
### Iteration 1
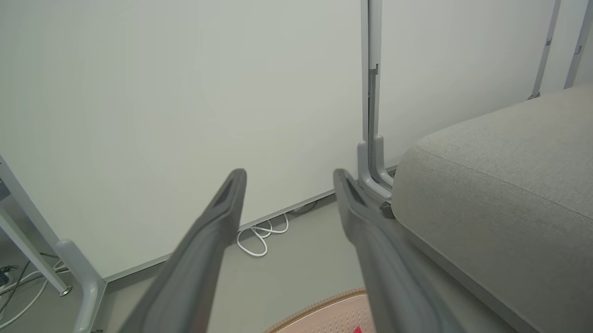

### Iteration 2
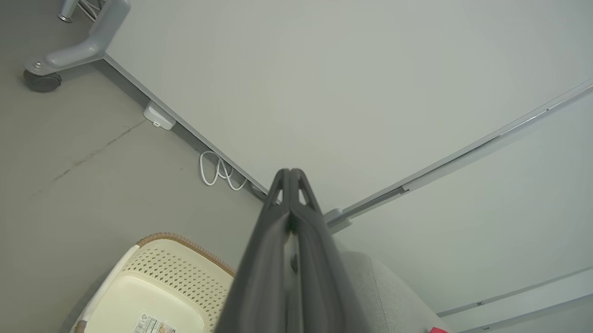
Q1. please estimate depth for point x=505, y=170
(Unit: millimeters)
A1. 808 mm

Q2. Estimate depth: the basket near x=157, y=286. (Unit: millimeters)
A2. 482 mm

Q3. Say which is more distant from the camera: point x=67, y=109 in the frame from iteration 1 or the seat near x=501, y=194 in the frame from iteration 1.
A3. point x=67, y=109 in the frame from iteration 1

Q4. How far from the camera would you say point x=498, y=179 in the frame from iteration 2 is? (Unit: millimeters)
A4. 830 mm

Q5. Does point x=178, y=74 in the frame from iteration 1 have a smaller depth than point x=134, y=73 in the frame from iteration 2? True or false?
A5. true

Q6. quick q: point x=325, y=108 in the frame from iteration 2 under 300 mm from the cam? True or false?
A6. false

